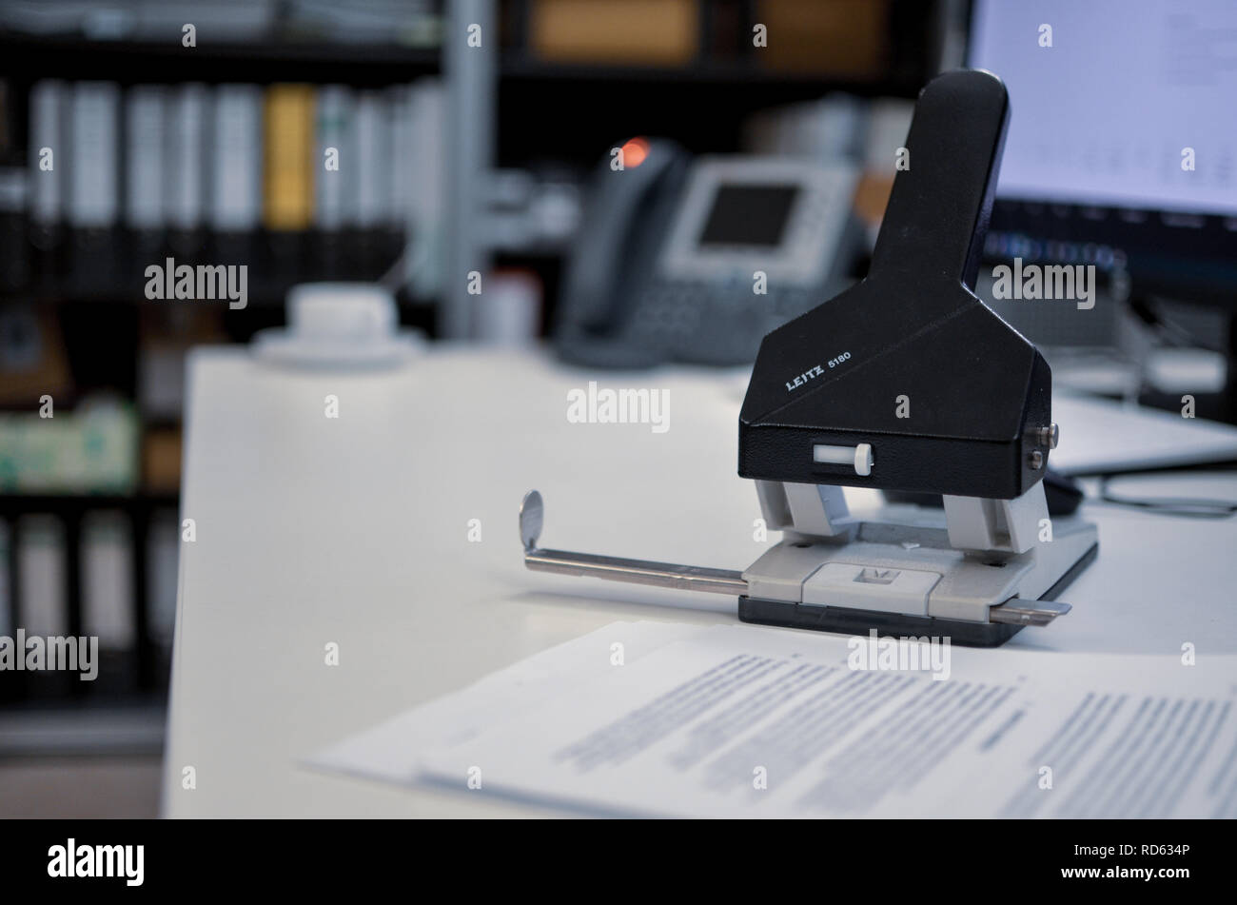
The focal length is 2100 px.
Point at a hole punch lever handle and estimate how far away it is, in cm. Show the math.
Pixel: (945, 183)
Opposite edges: (913, 287), (980, 69)
Span in the image = sqrt((980 - 913)^2 + (287 - 69)^2) = 228 px
True span: about 10.3 cm
Depth = focal length * true span / span in the image = 2100 * 10.3 / 228 = 94.9 cm
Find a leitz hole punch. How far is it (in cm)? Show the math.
Pixel: (895, 426)
Opposite edges: (836, 629), (1000, 81)
Span in the image = sqrt((1000 - 836)^2 + (629 - 81)^2) = 572 px
True span: about 25.5 cm
Depth = focal length * true span / span in the image = 2100 * 25.5 / 572 = 93.6 cm
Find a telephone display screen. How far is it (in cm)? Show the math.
Pixel: (749, 215)
Opposite edges: (700, 231), (798, 193)
Span in the image = sqrt((798 - 700)^2 + (231 - 193)^2) = 105 px
True span: about 8.0 cm
Depth = focal length * true span / span in the image = 2100 * 8.0 / 105 = 160.0 cm
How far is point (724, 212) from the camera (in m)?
1.612
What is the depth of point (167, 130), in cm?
198.3
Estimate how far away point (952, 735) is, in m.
0.827
